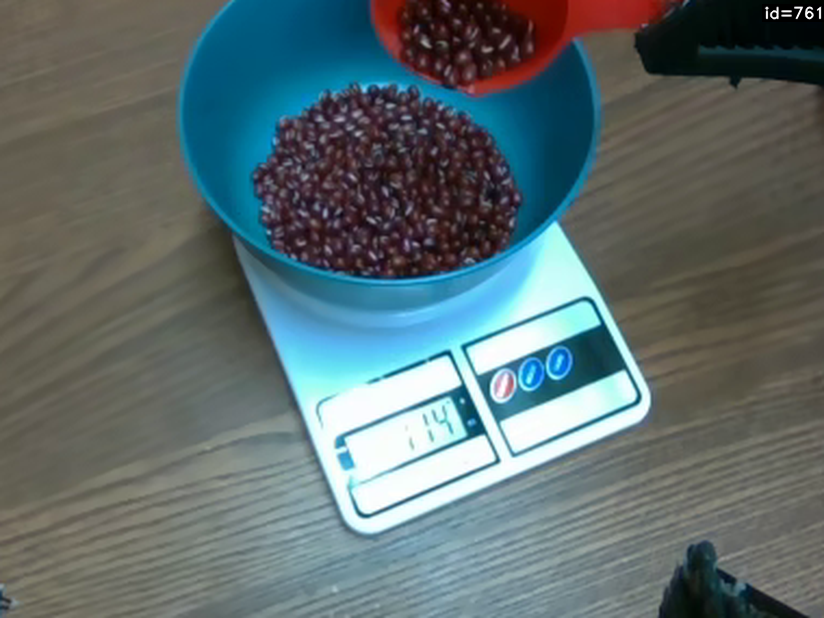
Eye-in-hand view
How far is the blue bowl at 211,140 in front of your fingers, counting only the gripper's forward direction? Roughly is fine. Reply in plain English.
The approach depth from the fingertips to the blue bowl at 211,140 is about 240 millimeters.
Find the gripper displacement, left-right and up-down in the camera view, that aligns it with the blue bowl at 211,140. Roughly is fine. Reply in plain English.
The in-plane displacement between the gripper axis and the blue bowl at 211,140 amounts to 55 millimeters left and 19 millimeters up.
